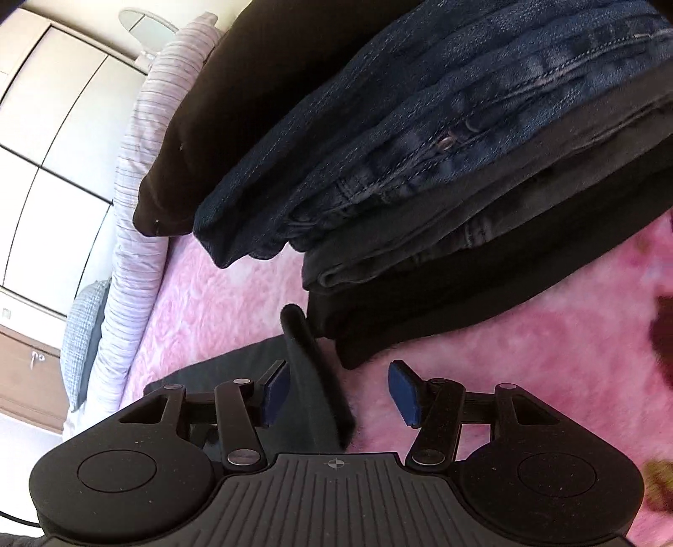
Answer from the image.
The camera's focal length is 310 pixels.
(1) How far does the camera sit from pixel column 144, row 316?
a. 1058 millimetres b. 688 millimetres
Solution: b
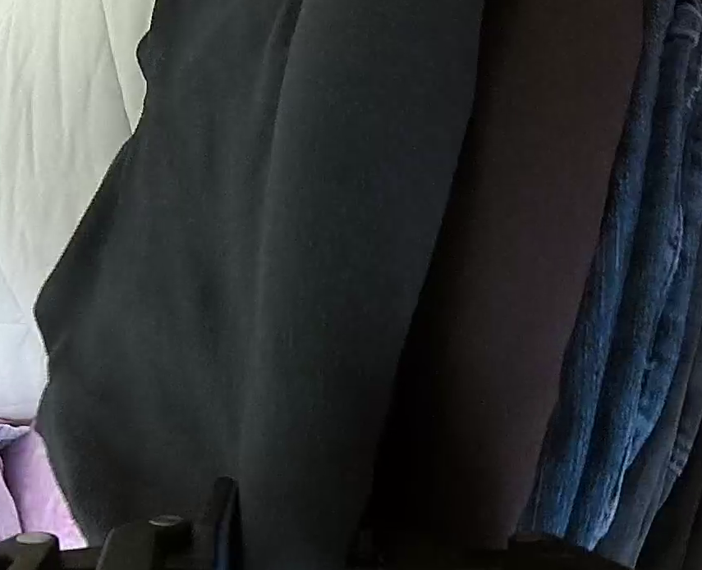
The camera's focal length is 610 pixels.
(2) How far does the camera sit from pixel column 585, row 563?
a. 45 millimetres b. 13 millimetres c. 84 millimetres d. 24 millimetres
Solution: c
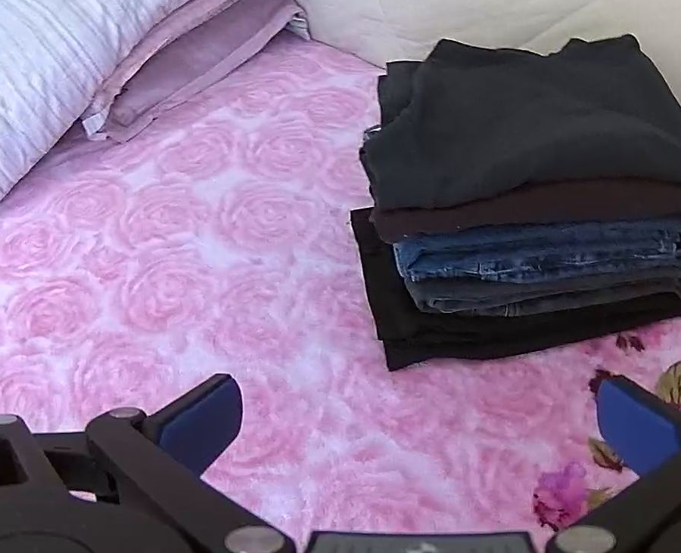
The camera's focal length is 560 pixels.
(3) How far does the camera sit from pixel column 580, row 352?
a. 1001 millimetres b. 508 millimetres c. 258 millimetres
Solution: b
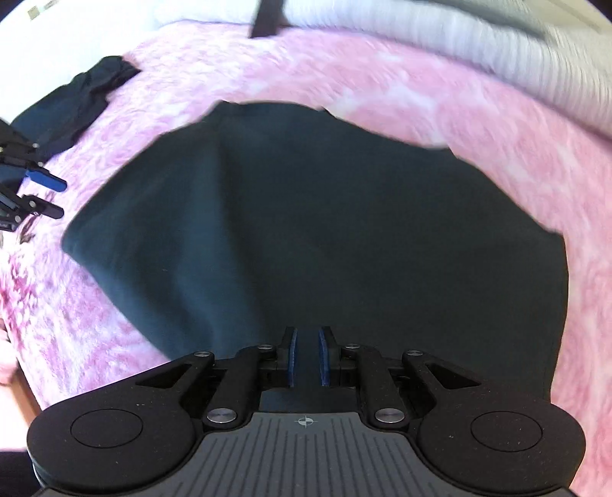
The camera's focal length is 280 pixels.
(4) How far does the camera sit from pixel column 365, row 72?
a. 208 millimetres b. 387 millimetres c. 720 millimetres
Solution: b
